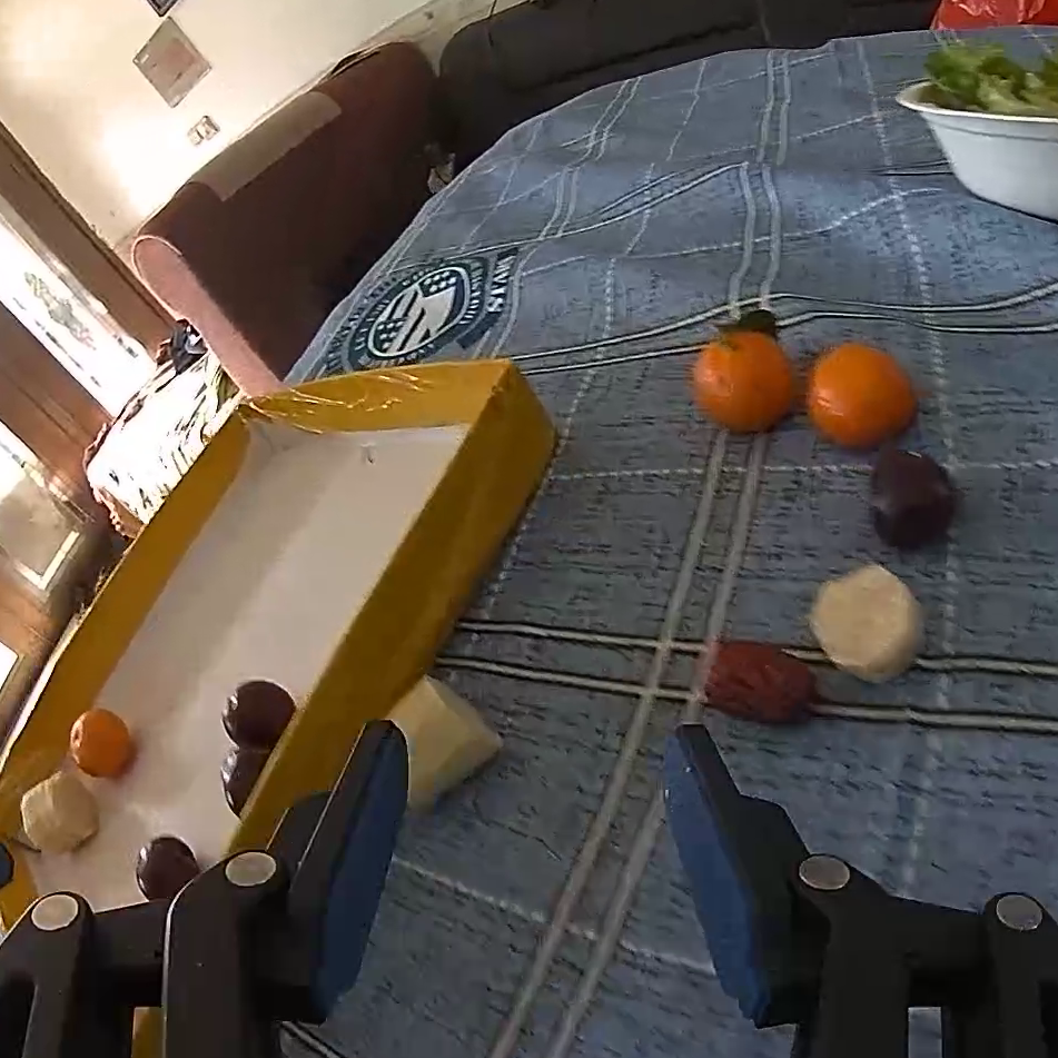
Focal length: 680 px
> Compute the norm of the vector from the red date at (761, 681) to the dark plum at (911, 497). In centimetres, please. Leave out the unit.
6.8
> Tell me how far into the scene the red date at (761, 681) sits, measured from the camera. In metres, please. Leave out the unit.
0.163
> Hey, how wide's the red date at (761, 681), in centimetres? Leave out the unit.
2.0
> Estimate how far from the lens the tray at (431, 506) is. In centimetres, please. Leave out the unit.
22.9
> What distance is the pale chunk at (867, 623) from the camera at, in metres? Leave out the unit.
0.157
